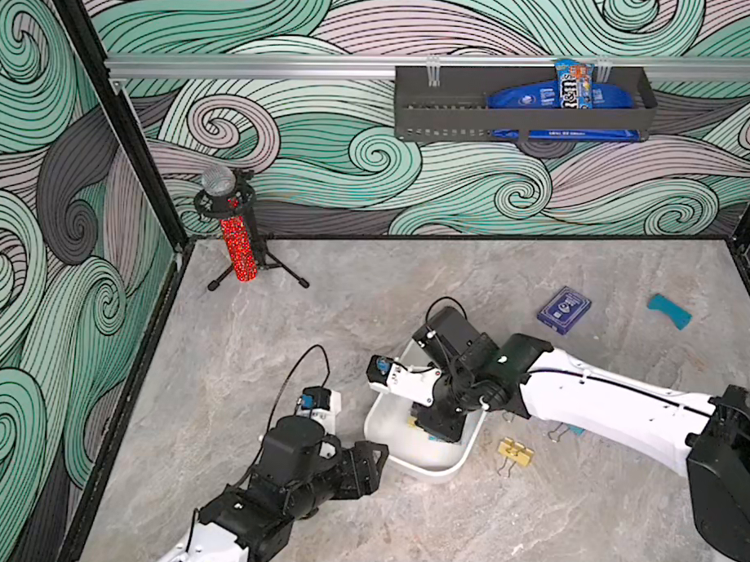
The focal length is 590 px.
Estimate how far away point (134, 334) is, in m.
1.108
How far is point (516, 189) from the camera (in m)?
1.205
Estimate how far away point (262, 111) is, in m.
1.065
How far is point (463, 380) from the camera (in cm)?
70.2
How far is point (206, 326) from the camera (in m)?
1.090
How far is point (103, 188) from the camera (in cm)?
101.5
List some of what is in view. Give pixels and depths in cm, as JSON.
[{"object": "black microphone tripod stand", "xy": [238, 204], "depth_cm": 95.5}, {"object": "blue package in basket", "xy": [576, 87], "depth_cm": 91.8}, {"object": "red glitter microphone", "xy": [241, 256], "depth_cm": 104.6}, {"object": "teal tape dispenser piece", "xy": [680, 317], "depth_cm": 110.0}]
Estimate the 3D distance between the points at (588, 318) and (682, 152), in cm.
36.2
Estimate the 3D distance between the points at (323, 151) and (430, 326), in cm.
57.7
